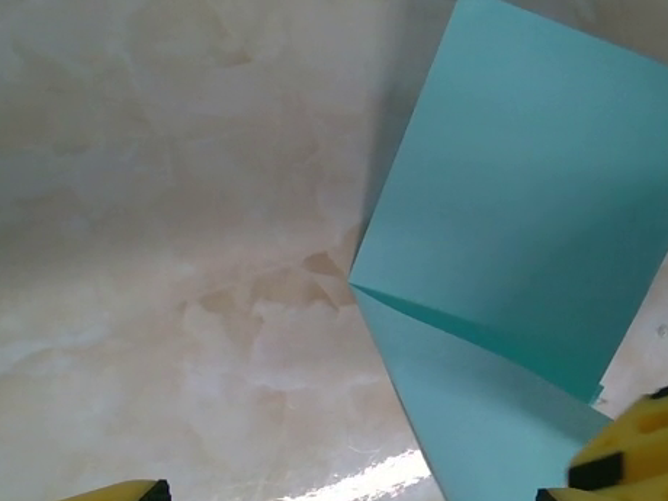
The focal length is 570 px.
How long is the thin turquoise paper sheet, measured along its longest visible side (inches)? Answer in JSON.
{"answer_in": 6.1}

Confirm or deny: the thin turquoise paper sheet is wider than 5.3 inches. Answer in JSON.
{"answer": false}

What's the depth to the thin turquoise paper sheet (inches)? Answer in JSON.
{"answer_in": 7.4}

